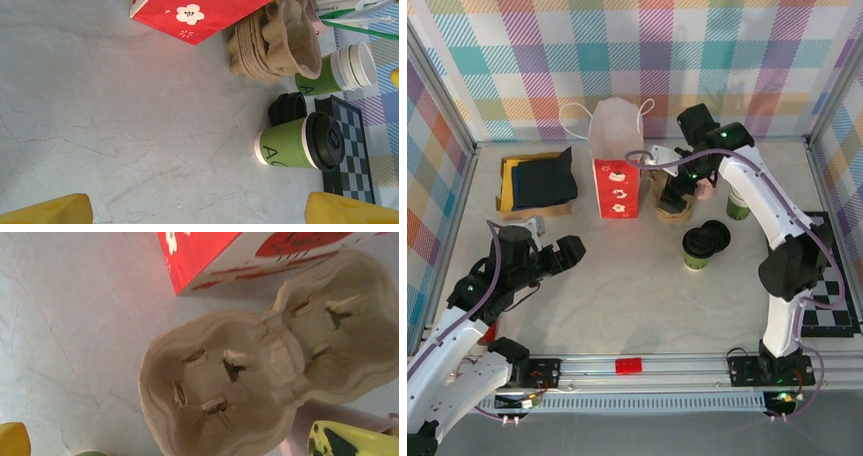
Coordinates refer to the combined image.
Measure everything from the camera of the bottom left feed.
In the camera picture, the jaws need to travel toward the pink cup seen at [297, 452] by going down.
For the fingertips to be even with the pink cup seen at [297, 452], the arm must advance 13.9 centimeters.
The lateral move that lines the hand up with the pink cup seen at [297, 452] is 13.6 centimeters right.
